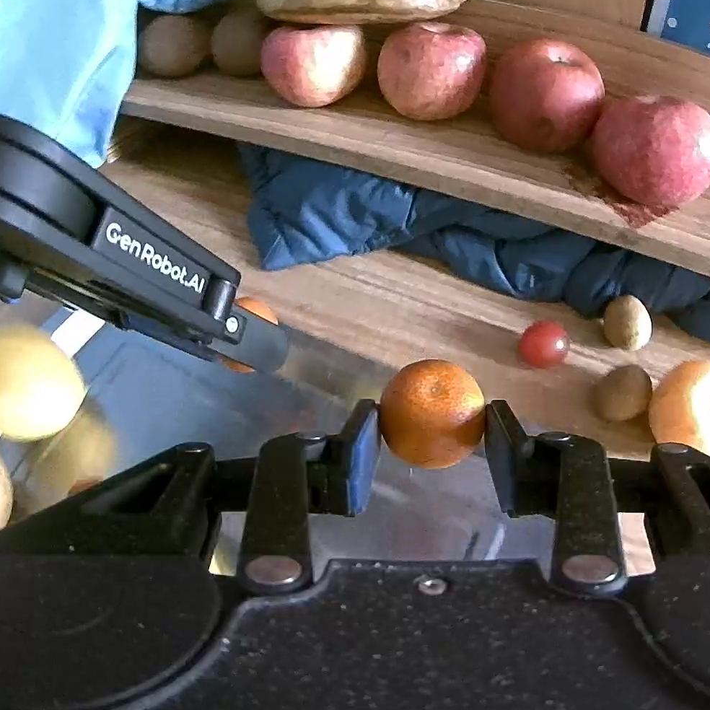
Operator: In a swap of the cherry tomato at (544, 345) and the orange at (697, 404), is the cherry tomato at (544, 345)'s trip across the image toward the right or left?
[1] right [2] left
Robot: 1
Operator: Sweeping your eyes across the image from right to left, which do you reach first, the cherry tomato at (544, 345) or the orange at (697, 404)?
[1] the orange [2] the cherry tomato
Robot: 1
